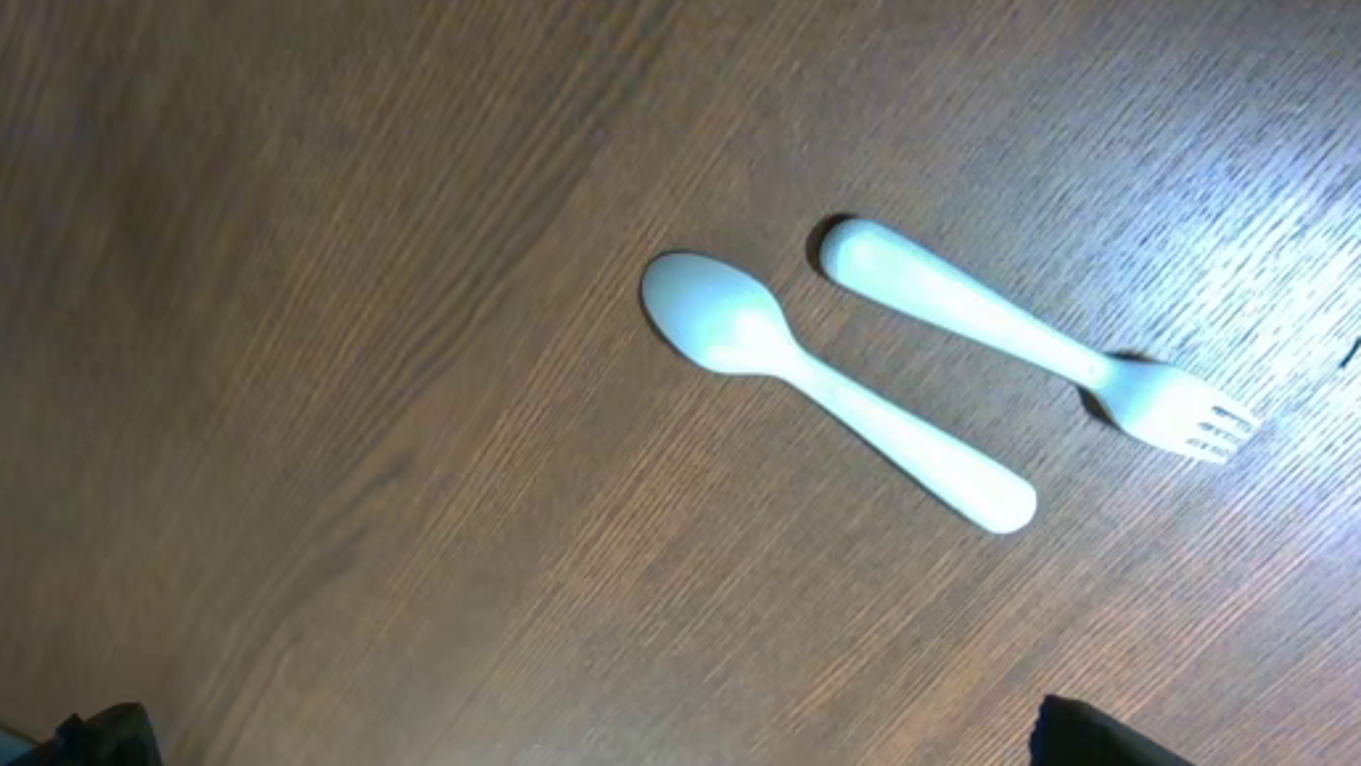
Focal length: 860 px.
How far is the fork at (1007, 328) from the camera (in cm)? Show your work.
Physical span ≈ 15.8 cm
Edges: (825, 237), (1241, 445)
Apparent span = √((1241 - 825)² + (445 - 237)²) = 465 px
Distance from the camera = focal length · physical span / apparent span = 860 · 15.8 / 465 = 29.2 cm
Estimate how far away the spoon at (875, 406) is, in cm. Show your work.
Physical span ≈ 15.6 cm
Edges: (646, 275), (1033, 497)
Apparent span = √((1033 - 646)² + (497 - 275)²) = 446 px
Distance from the camera = focal length · physical span / apparent span = 860 · 15.6 / 446 = 30.1 cm
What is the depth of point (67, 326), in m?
0.320
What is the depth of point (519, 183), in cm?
28.5
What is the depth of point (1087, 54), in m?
0.255
